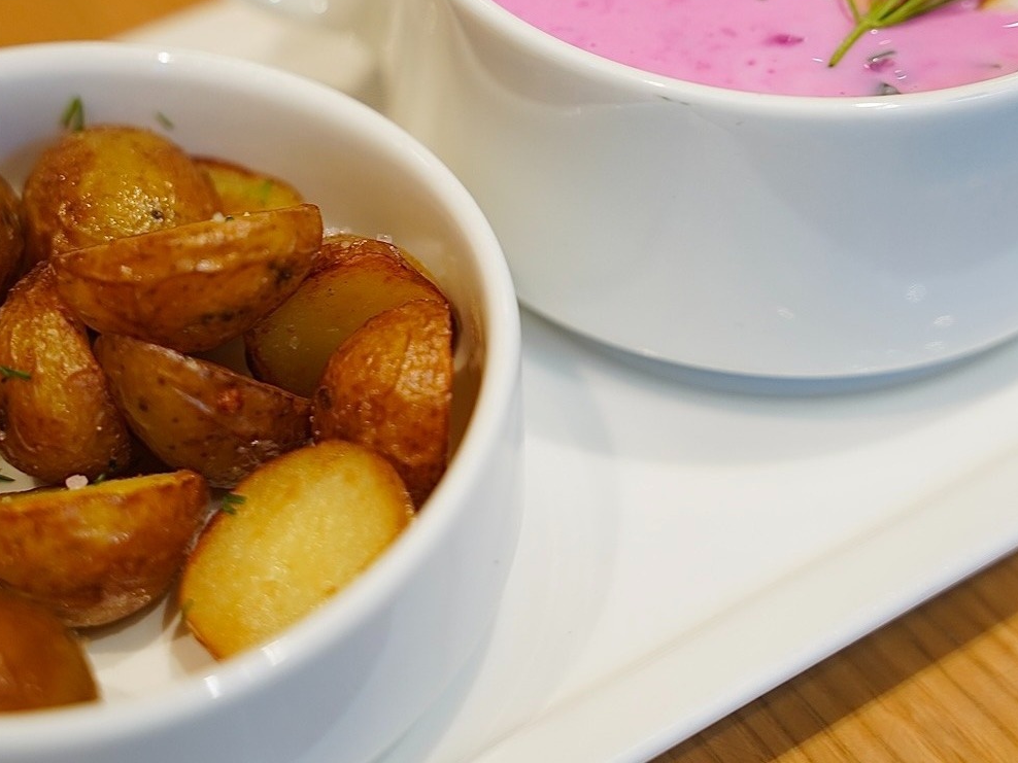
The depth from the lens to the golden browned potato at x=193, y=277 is 26.6 centimeters.
